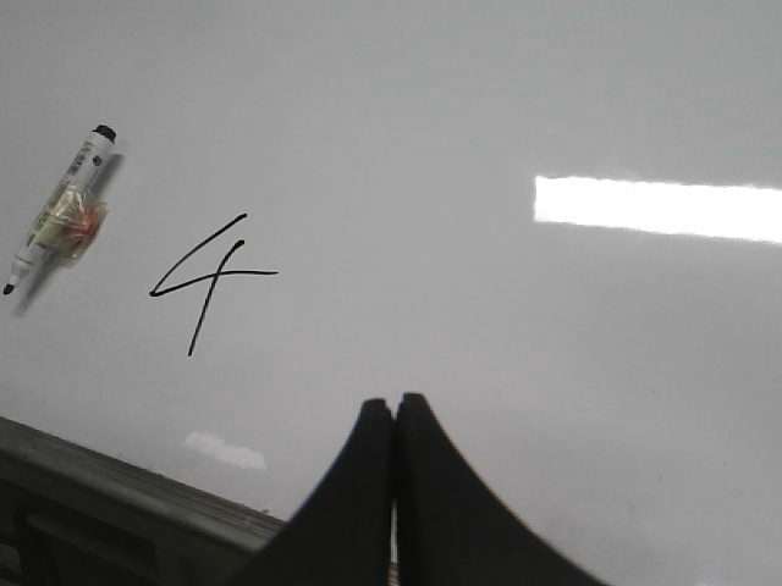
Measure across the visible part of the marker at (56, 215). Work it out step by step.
Physical size ≈ 13.3 cm
Edge pixels: (10, 292), (109, 128)
Size in the image = √((109 − 10)² + (292 − 128)²) = 192 px
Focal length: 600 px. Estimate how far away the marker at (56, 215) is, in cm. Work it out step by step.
Distance from the camera = focal length × physical size / size in the image = 600 × 13.3 / 192 = 41.6 cm
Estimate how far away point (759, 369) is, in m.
0.26
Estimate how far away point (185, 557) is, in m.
0.33
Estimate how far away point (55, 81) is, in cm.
48.1
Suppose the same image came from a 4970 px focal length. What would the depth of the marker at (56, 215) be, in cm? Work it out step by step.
Distance from the camera = focal length × physical size / size in the image = 4970 × 13.3 / 192 = 344.3 cm
